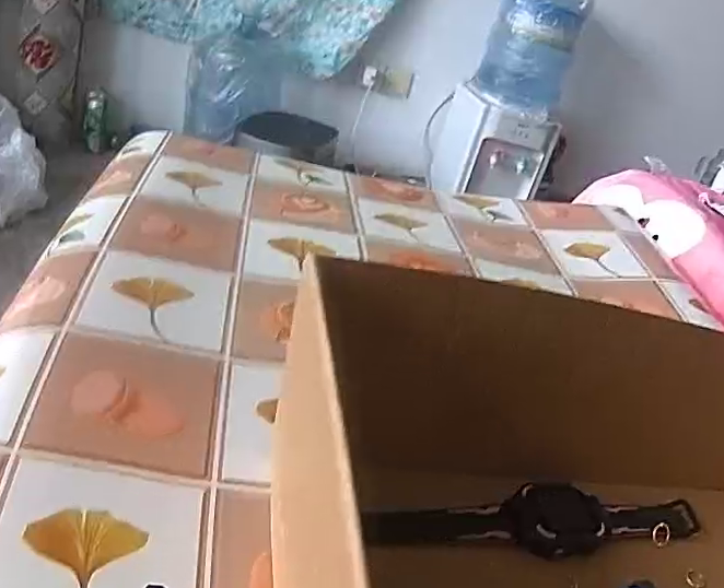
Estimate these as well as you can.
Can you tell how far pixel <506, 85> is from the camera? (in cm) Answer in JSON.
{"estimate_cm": 184.2}
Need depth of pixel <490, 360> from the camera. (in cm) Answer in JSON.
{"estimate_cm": 30.3}
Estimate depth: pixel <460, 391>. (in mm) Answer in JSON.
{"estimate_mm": 309}
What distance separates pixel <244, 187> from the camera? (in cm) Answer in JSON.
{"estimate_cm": 60.1}
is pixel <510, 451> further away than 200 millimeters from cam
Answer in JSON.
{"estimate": true}
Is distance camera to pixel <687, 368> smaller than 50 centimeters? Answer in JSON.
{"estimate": true}
